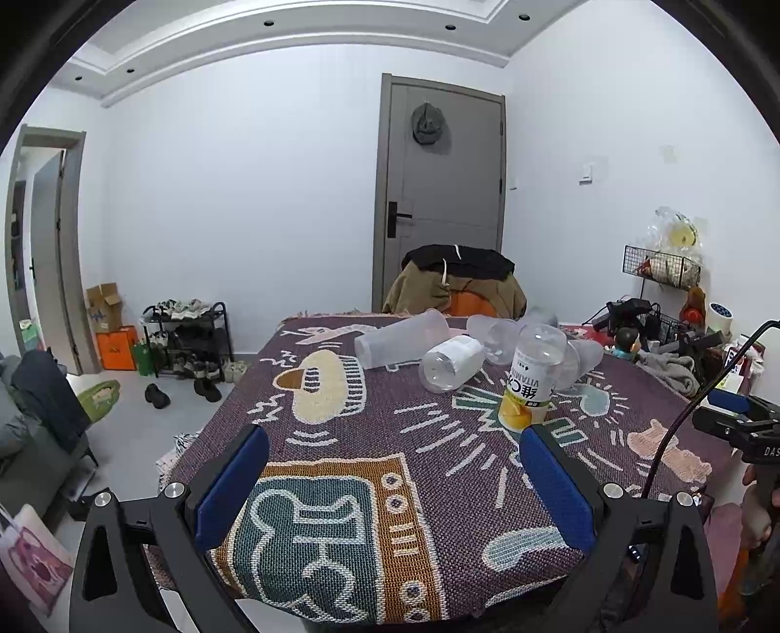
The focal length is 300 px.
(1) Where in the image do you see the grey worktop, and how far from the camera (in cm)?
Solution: No grey worktop in this image
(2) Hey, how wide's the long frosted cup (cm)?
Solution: About 6.9 cm
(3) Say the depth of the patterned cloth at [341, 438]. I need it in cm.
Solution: About 33.1 cm
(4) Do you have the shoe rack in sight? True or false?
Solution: True
